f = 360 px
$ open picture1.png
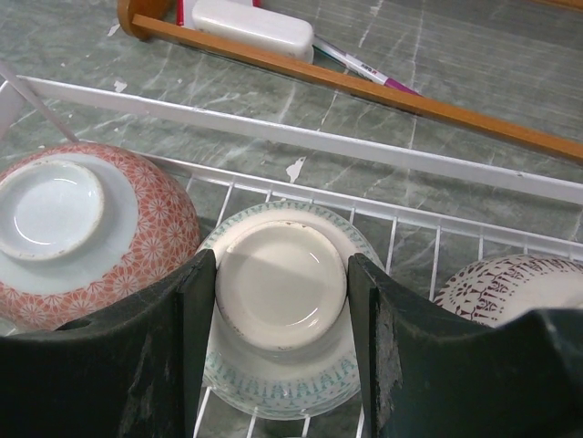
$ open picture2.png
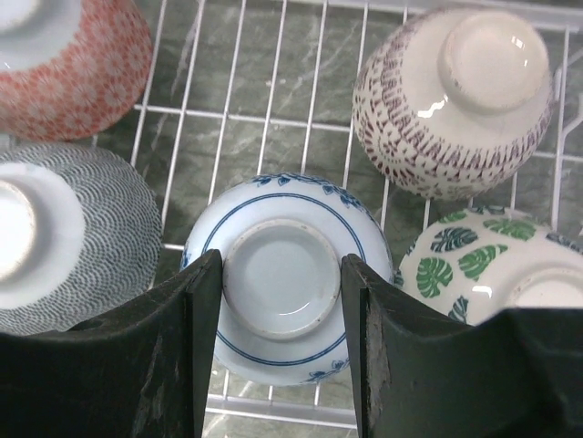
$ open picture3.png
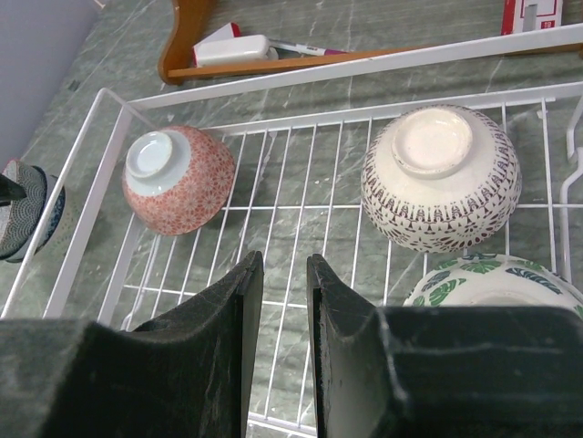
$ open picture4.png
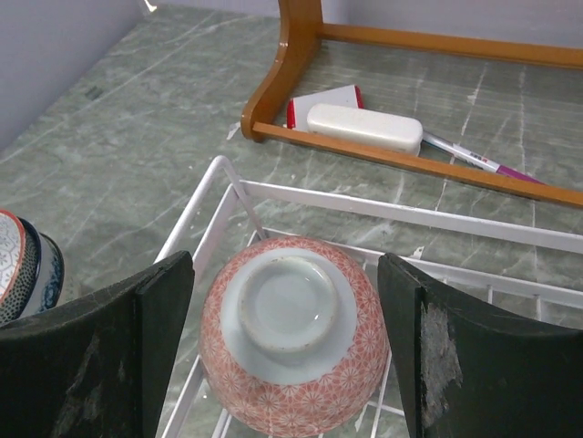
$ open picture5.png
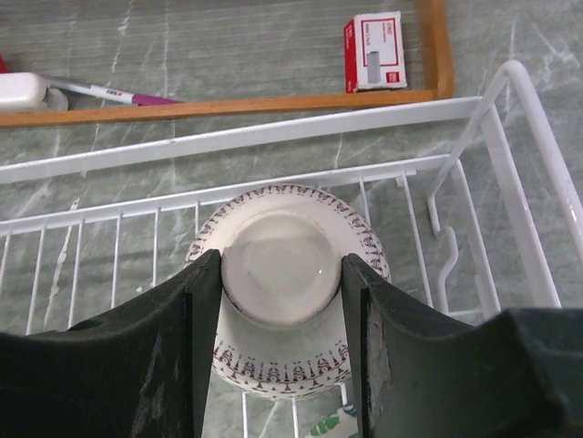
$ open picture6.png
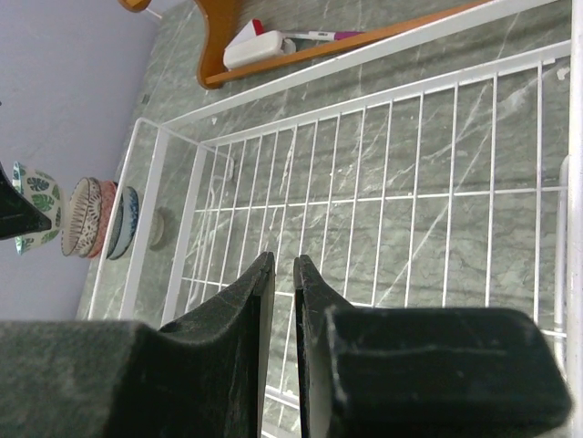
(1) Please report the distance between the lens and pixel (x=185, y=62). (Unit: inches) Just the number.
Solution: 26.1
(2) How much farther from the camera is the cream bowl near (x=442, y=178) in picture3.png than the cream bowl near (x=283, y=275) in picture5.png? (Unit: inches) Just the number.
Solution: 3.1
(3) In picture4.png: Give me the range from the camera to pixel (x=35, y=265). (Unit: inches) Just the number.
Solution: 9.3
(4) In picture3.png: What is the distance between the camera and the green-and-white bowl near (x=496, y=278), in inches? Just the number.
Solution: 7.8
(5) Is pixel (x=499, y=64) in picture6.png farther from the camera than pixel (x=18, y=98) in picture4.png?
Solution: No.
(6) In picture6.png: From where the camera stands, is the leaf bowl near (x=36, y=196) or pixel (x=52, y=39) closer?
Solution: leaf bowl near (x=36, y=196)
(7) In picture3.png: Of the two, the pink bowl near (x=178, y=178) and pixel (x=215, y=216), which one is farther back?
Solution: pixel (x=215, y=216)
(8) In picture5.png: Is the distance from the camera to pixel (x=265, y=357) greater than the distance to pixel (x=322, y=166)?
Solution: No.
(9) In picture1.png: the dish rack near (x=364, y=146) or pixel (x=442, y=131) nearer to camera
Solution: dish rack near (x=364, y=146)
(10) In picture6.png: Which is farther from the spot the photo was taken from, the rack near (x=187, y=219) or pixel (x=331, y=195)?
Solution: rack near (x=187, y=219)
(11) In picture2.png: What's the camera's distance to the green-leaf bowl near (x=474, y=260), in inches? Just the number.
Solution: 6.8
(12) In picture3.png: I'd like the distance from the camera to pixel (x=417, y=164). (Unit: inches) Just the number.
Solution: 8.8
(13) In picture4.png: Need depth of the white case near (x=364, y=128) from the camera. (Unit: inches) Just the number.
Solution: 12.4
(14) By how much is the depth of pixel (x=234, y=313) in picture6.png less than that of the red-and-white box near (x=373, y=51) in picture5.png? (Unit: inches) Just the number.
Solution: 7.7
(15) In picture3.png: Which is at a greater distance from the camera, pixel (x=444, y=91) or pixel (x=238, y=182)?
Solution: pixel (x=238, y=182)
